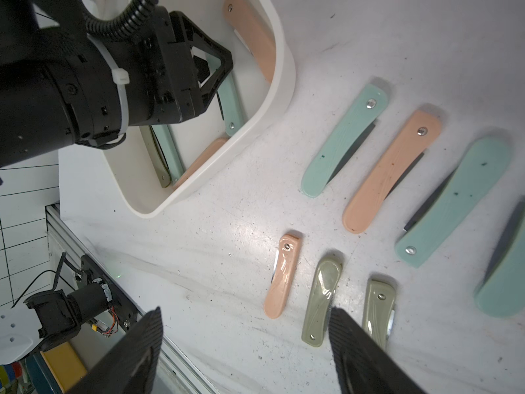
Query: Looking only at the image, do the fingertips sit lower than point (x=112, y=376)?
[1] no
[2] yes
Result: 1
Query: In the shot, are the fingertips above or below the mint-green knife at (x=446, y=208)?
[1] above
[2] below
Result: 2
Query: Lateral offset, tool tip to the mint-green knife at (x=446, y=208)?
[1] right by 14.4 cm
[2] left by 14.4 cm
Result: 1
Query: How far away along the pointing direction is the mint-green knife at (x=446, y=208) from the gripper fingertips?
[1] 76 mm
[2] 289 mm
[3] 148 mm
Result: 1
